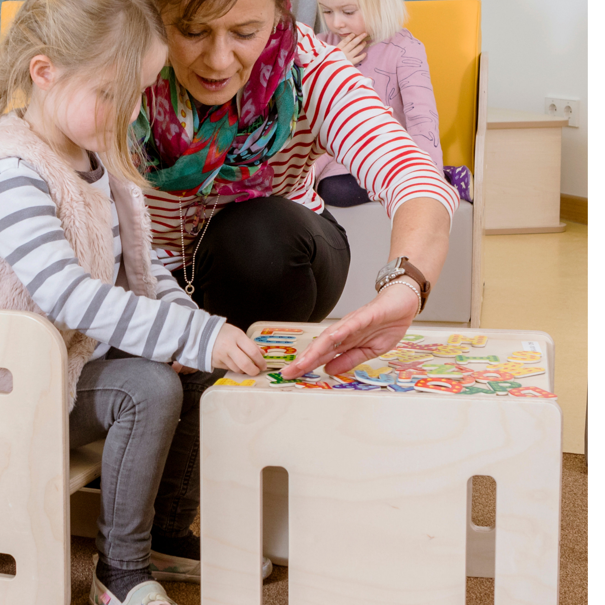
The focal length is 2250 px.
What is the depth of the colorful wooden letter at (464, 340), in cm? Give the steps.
Edge pixels: (447, 339), (487, 341)
Real size ≈ 5.2 cm
Size in the image = sqrt((487 - 447)^2 + (341 - 339)^2) = 40 px
Distance = focal length * real size / size in the image = 2250 * 5.2 / 40 = 292.5 cm
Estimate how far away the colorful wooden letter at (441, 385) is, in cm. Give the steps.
Edge pixels: (414, 384), (463, 387)
Real size ≈ 5.9 cm
Size in the image = sqrt((463 - 414)^2 + (387 - 384)^2) = 49 px
Distance = focal length * real size / size in the image = 2250 * 5.9 / 49 = 270.9 cm
